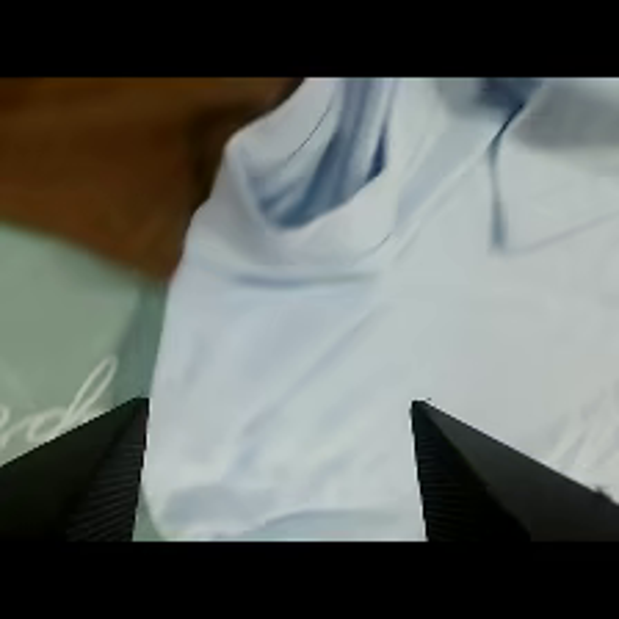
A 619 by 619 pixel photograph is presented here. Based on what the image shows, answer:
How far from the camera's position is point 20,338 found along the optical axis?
0.232 meters

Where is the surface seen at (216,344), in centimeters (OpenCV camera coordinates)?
(-2.9, 1.0, 27.1)

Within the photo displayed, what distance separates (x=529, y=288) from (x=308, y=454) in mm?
142

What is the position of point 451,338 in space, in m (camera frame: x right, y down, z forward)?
(0.081, 0.009, 0.331)

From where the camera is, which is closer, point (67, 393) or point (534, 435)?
point (67, 393)

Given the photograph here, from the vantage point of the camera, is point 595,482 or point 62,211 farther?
point 595,482

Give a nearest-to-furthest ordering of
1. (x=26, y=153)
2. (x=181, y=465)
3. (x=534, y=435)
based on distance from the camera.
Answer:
(x=26, y=153)
(x=181, y=465)
(x=534, y=435)

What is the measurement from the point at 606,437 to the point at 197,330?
30.2 centimetres

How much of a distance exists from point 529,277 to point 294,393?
13.8 centimetres

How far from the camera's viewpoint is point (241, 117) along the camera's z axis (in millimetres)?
241

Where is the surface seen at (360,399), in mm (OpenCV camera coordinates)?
(35, 38, 319)

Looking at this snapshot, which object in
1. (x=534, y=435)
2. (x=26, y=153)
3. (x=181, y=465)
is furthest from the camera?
(x=534, y=435)

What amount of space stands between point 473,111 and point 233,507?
207 mm

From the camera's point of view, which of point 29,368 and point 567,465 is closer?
point 29,368

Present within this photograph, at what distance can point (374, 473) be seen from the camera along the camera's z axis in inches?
13.57

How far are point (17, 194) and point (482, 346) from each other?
23.4 cm

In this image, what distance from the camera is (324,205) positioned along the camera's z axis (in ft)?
0.884

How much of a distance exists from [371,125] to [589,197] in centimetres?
13.9

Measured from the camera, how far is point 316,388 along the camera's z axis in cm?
30.4

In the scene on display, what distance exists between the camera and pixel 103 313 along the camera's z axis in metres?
0.243

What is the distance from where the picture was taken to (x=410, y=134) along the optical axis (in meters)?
0.276

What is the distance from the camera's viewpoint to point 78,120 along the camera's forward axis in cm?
21.5

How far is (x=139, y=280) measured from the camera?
0.803ft
